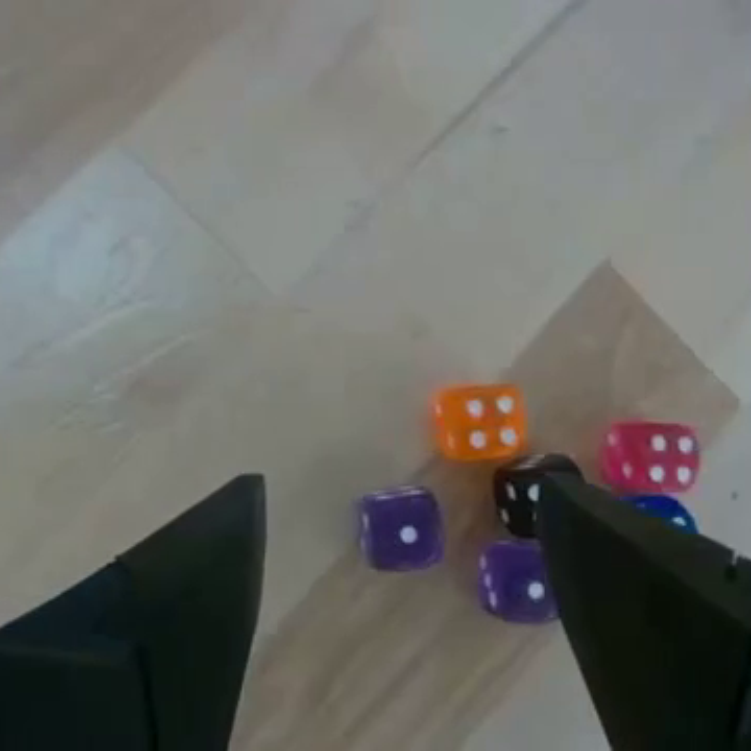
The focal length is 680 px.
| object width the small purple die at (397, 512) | 1.5 cm |
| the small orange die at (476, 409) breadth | 1.7 cm |
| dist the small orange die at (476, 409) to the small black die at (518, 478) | 1.7 cm |
